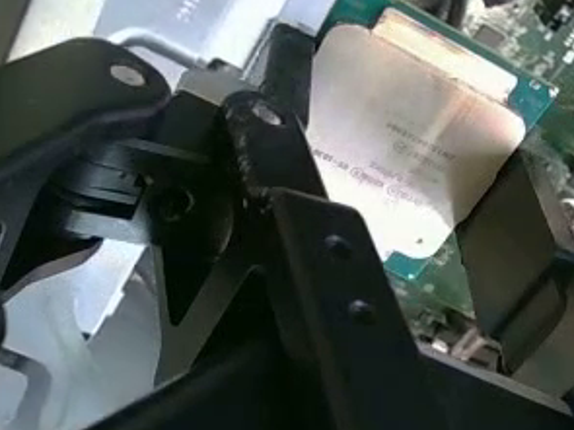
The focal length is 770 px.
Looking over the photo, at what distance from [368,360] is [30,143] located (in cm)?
4.4

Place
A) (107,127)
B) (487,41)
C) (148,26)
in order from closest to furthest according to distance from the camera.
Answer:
(107,127), (148,26), (487,41)

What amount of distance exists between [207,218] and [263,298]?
0.024 meters

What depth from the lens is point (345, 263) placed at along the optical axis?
85 millimetres

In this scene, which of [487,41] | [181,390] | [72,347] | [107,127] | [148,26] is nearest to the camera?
[181,390]

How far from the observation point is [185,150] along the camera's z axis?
0.352 ft

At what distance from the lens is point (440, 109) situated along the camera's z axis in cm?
13.9

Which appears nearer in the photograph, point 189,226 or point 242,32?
point 189,226

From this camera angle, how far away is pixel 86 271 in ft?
0.829

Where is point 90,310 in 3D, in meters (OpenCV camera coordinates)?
(-0.064, 0.031, 0.262)

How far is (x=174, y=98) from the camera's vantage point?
0.380 ft

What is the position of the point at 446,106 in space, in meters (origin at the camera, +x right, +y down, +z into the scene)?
(0.029, -0.020, 0.139)

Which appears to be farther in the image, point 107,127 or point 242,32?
point 242,32

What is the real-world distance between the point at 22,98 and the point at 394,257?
0.289ft

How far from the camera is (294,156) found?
105mm

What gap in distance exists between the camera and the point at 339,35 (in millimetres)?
134

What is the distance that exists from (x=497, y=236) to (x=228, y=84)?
2.24 inches

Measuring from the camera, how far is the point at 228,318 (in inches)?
3.65

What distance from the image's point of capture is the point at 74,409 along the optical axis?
22.2 cm

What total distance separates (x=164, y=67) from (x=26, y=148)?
0.129 metres

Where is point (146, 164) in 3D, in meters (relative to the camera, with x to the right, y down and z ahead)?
(-0.019, -0.007, 0.104)

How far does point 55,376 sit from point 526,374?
151 millimetres
